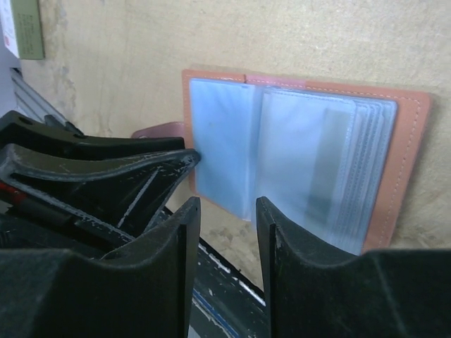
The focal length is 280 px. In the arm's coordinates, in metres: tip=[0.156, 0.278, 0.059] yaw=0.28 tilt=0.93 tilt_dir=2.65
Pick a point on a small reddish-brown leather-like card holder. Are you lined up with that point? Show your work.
Small reddish-brown leather-like card holder: pixel (328, 149)
Spot straight below the gripper: (269, 185)
Error right in the picture ≈ 0.036 m
Error up in the picture ≈ 0.028 m
Picture right, in the arm's axes = (cos(yaw), sin(yaw)) = (cos(0.28), sin(0.28)) = (0.961, 0.276)
Picture up, in the arm's axes = (-sin(yaw), cos(yaw)) = (-0.276, 0.961)
Move = error right × picture right + error up × picture up = 0.036 × (0.961, 0.276) + 0.028 × (-0.276, 0.961) = (0.027, 0.037) m
Target = tip + move = (0.156, 0.278) + (0.027, 0.037) = (0.183, 0.315) m
Distance to move = √(0.027² + 0.037²) = 0.046 m
Lined up (within 0.02 m)? 0.046 ≥ 0.02, so no
